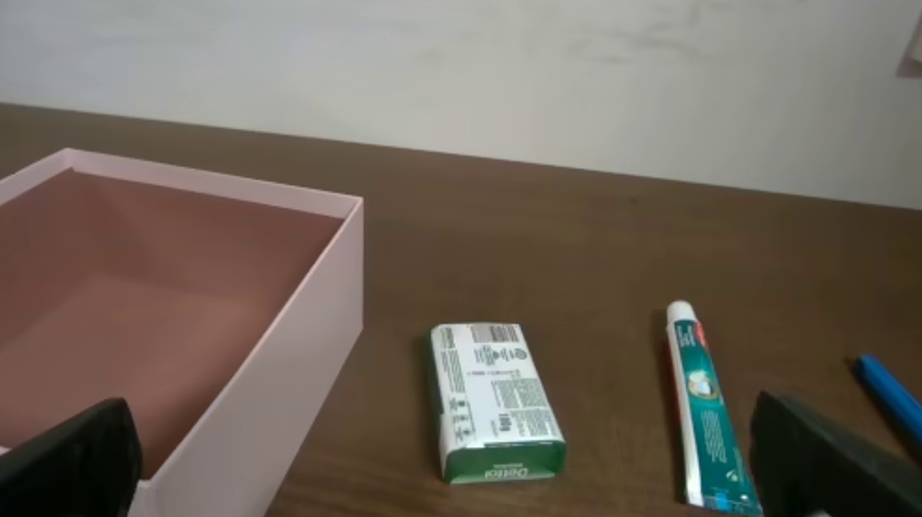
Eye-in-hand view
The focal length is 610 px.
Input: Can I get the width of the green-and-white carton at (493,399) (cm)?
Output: 5.4 centimetres
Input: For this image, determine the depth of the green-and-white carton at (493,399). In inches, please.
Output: 11.7 inches
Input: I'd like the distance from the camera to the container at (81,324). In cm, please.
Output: 36.6 centimetres
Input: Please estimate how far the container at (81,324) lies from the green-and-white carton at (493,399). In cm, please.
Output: 25.3 centimetres
